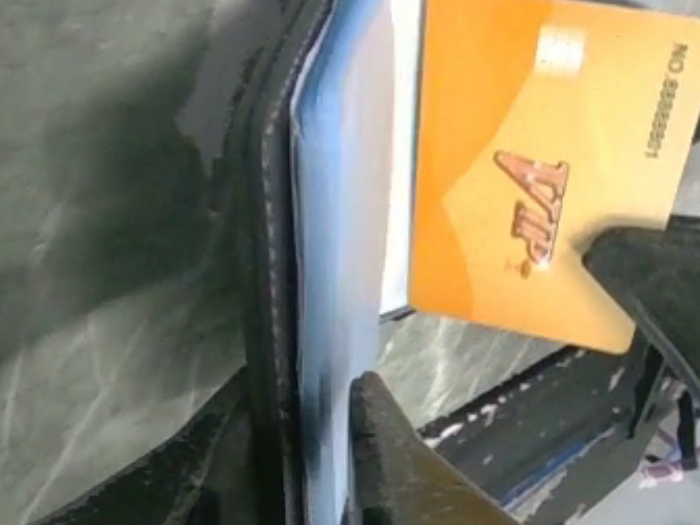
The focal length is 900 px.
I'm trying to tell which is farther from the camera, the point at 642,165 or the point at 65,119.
the point at 642,165
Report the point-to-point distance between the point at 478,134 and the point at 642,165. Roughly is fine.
3 centimetres
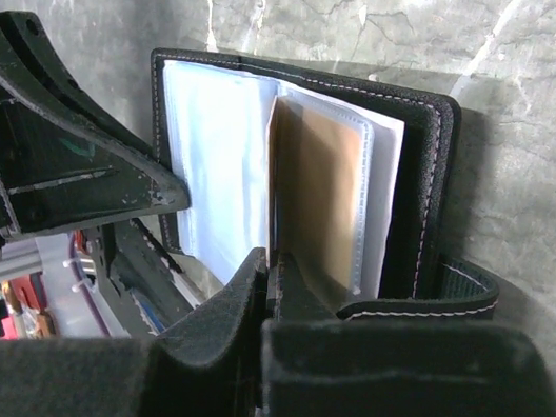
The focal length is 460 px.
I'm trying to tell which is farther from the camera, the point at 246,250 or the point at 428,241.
the point at 246,250
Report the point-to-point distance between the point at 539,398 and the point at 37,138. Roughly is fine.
23 centimetres
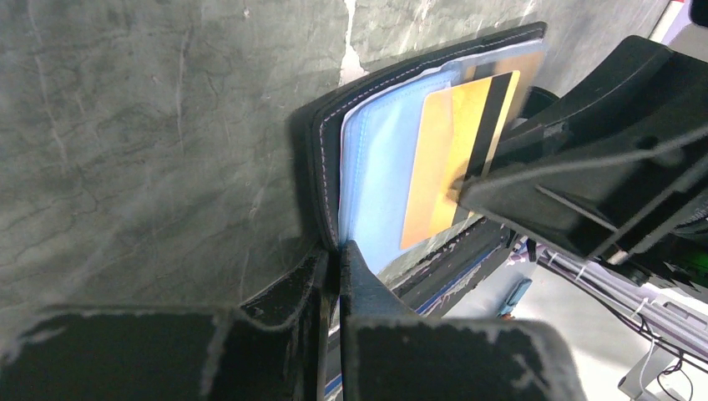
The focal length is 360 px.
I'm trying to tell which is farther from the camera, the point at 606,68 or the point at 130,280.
the point at 606,68
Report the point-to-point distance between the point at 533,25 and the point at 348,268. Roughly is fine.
15 centimetres
